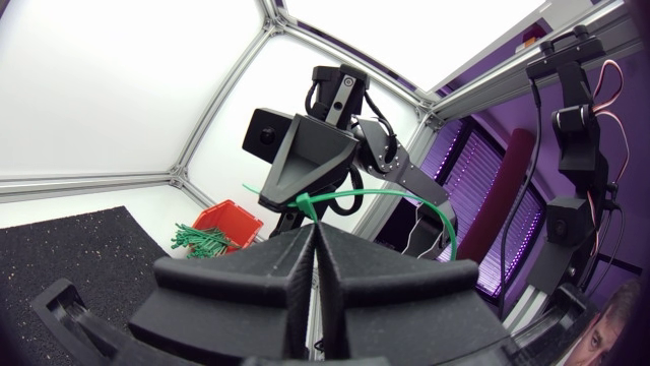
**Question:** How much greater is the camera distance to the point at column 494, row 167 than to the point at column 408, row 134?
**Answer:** 1549 mm

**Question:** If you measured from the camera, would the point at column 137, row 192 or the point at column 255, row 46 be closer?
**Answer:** the point at column 137, row 192

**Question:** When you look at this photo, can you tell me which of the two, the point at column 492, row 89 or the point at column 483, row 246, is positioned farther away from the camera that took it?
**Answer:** the point at column 483, row 246

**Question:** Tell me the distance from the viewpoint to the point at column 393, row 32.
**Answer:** 532 mm

